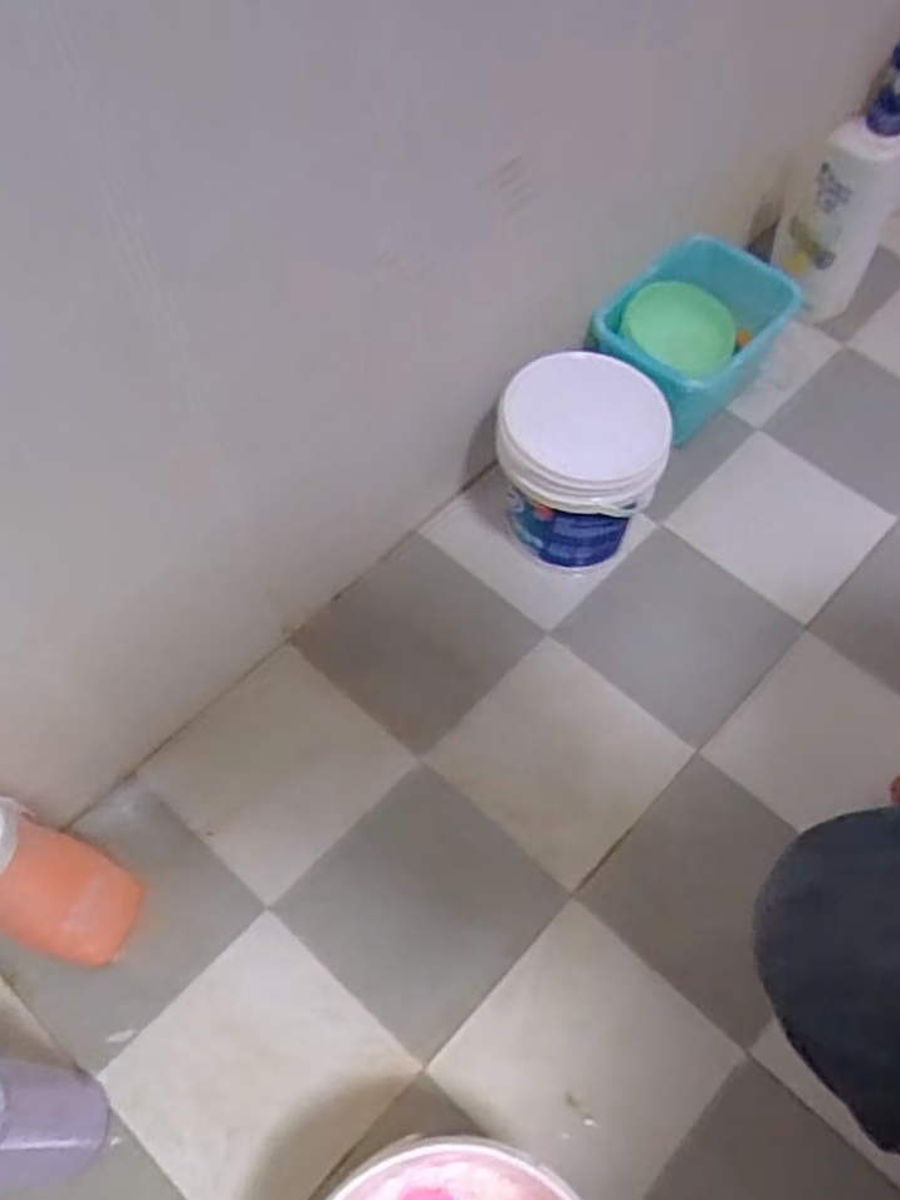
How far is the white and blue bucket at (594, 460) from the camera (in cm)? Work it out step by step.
Opposite edges: (581, 350), (581, 571)
Real size: about 17.9 cm
Size in the image = 571 - 350 = 221 px
Focal length: about 900 px
Depth = focal length * real size / size in the image = 900 * 17.9 / 221 = 72.9 cm
